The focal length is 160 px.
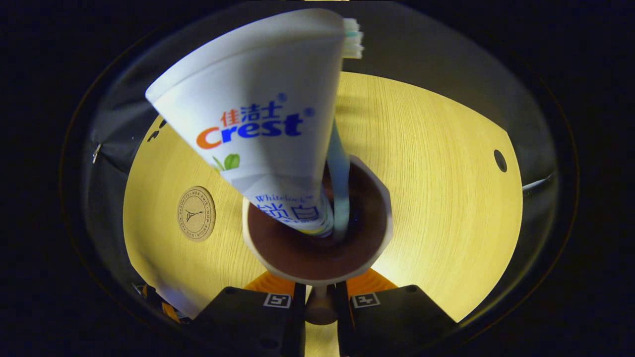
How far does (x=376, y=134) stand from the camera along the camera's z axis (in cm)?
18.6

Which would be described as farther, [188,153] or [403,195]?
[188,153]

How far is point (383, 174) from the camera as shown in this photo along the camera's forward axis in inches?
6.82

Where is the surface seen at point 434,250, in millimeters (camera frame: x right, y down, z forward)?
(143, 94, 142)

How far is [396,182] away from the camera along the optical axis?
6.63 inches

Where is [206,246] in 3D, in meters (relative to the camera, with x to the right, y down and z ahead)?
(-0.161, 0.104, 0.170)

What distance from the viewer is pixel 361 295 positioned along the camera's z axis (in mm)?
60

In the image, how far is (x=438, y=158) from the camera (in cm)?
16.9

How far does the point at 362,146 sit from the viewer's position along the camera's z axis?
185 mm

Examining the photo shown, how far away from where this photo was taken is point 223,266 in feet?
0.528

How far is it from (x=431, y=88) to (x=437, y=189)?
24.1 centimetres

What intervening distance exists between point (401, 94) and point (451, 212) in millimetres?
218

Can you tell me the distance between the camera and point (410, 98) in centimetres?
19.8

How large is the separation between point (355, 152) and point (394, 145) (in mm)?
53

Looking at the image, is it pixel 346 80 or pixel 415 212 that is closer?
pixel 415 212

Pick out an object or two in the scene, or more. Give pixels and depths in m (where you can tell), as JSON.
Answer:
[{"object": "toothbrush", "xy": [339, 169]}, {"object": "white toothpaste tube", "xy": [263, 129]}, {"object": "round cork coaster", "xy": [197, 213], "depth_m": 0.182}, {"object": "pale cup", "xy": [383, 214]}]

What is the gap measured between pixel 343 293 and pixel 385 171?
151mm
